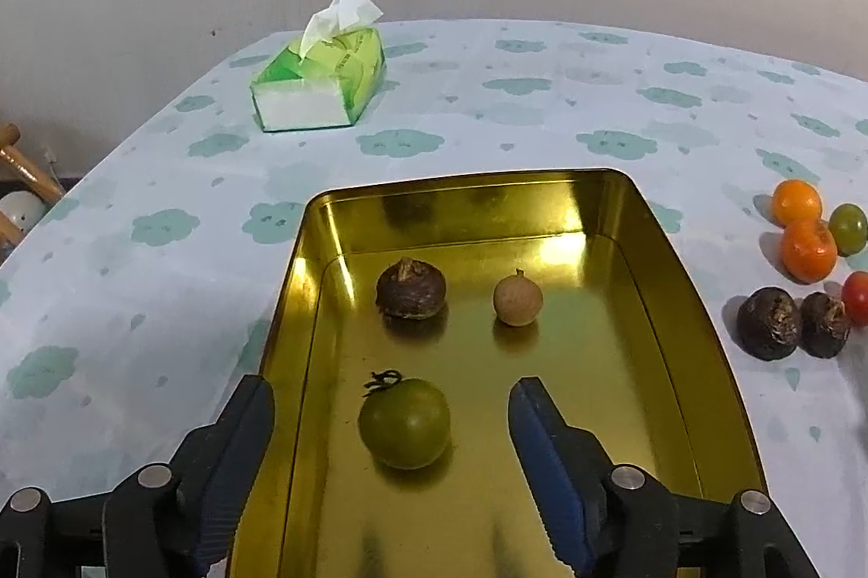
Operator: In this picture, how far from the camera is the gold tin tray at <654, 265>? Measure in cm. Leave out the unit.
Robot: 20.2
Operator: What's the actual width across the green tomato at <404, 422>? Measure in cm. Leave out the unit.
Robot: 3.6
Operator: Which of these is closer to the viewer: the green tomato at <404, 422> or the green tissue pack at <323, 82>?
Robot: green tomato
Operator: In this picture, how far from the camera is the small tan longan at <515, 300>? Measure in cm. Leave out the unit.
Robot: 21.5
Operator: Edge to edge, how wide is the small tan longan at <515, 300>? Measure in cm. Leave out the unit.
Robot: 2.6
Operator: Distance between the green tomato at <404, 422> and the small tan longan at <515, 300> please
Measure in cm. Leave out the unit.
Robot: 8.3
